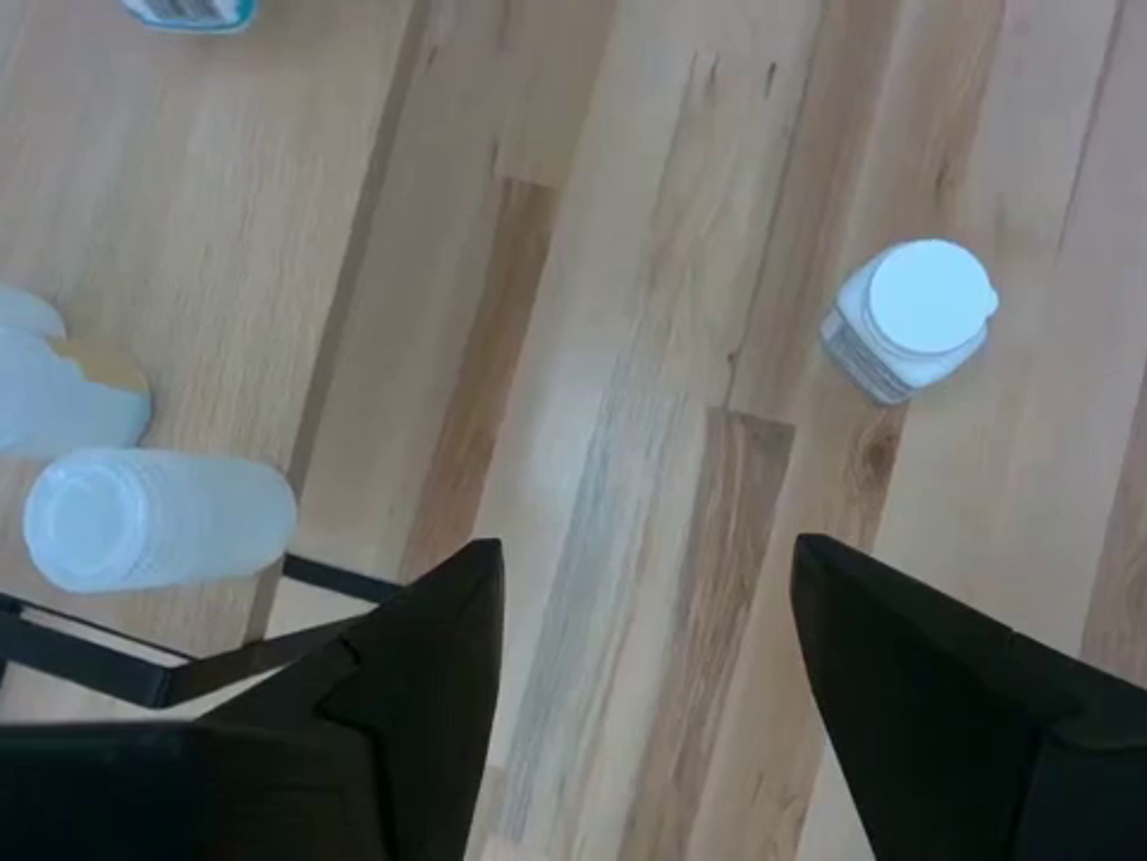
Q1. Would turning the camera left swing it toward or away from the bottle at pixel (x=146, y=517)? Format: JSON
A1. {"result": "toward"}

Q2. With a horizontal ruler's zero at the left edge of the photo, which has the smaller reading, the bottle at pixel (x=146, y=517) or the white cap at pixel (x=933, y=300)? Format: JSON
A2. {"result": "the bottle"}

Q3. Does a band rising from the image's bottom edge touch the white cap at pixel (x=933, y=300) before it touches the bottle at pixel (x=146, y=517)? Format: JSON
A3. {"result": "no"}

